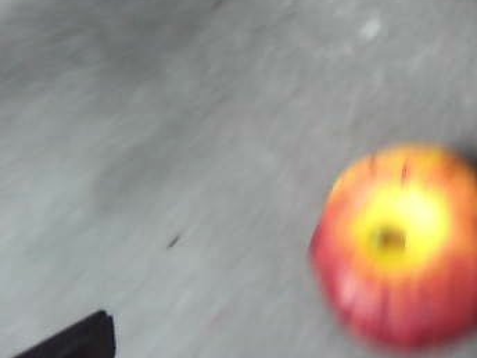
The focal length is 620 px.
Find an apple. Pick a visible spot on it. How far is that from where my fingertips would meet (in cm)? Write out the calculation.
Where the fingertips would meet: at (337, 328), depth: about 12.3 cm
Apple: at (412, 242), depth: about 20.3 cm
Ahead = object depth - fingertip depth = 20.3 - 12.3 = 8.0 cm
Right of the fingertips: about 2.5 cm
Down from the fingertips: about -0.9 cm
Distance = sqrt(ahead^2 + right^2 + down^2) = sqrt(8.0^2 + 2.5^2 + (-0.9)^2) = 8.4 cm
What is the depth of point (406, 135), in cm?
27.8
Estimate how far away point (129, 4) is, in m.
0.339
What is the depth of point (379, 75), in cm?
28.9
